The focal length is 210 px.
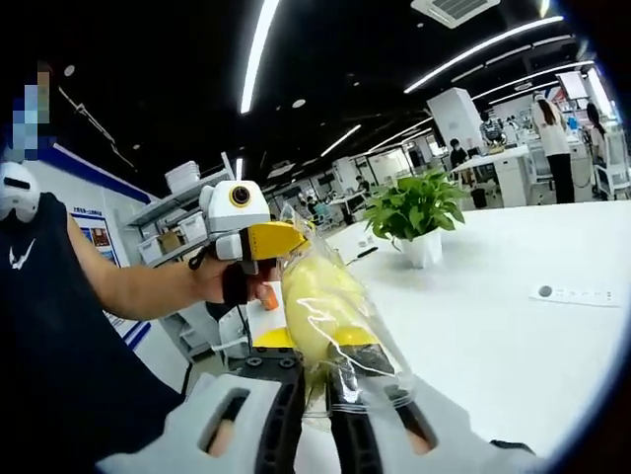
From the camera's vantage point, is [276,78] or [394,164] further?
[394,164]

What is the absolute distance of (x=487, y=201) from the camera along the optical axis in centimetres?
272.5

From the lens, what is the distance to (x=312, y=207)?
6.01m

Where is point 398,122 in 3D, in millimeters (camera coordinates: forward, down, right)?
(4987, -3122, 2320)

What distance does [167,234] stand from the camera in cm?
179.8

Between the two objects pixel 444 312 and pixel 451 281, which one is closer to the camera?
pixel 444 312

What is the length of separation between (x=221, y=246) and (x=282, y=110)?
11.887ft

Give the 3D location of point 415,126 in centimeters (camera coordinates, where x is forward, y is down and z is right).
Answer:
(483.7, -298.7, 277.5)

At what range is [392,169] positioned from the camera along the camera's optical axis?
5271 millimetres

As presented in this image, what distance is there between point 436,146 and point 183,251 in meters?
6.08

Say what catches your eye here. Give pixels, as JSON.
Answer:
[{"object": "white table", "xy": [512, 335]}, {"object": "clear crinkled plastic bag", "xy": [340, 340]}]

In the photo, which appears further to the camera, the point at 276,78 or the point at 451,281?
the point at 276,78

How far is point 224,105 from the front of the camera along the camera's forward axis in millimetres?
2294

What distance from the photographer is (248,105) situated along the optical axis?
7.523 feet

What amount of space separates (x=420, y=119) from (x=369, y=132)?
1601 mm

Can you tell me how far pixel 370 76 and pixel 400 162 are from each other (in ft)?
9.49

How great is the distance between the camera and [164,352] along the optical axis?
1.56m

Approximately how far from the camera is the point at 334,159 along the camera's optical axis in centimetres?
593.3
